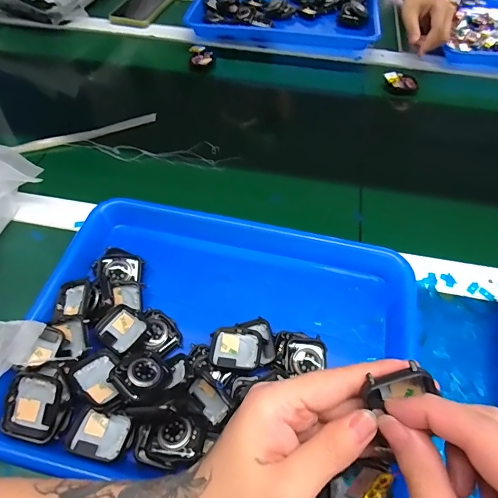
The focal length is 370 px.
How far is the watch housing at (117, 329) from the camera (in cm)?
32.7
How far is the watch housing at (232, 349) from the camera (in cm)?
32.3
